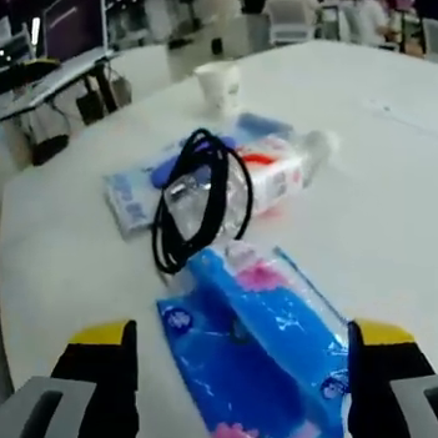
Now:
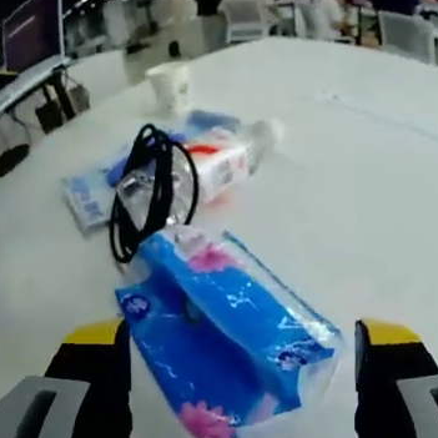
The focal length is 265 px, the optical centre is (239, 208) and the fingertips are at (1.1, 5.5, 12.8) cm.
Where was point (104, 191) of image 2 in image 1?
[147, 192]
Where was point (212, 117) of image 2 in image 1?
[263, 122]
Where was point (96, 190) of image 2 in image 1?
[139, 190]
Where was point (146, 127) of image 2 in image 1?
[199, 132]
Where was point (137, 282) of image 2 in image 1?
[181, 295]
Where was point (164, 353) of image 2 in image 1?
[203, 372]
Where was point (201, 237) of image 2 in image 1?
[251, 252]
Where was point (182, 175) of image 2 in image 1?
[235, 184]
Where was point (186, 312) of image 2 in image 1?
[232, 332]
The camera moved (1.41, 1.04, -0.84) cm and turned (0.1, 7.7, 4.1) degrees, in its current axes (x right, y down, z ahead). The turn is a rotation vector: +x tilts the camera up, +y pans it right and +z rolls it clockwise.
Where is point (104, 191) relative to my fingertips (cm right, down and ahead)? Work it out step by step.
Match in image 1: (147, 192)
Lens distortion: too large to triangulate
Depth by eye ~ 26.8 cm
Right of the camera ~ -15.0 cm
Down from the camera ~ -1.9 cm
Offset = (right, down, depth) - fingertips = (-15.0, -1.9, 26.8) - (1.1, 5.5, 12.8) = (-16.1, -7.4, 14.0) cm
Is that point where the fingertips would close? no
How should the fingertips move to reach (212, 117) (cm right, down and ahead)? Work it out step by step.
Match in image 1: (263, 122)
Lens distortion: too large to triangulate
Depth by eye ~ 32.1 cm
Right of the camera ~ -3.3 cm
Down from the camera ~ -11.5 cm
Offset = (right, down, depth) - fingertips = (-3.3, -11.5, 32.1) - (1.1, 5.5, 12.8) = (-4.4, -17.0, 19.3) cm
Is that point where the fingertips would close? no
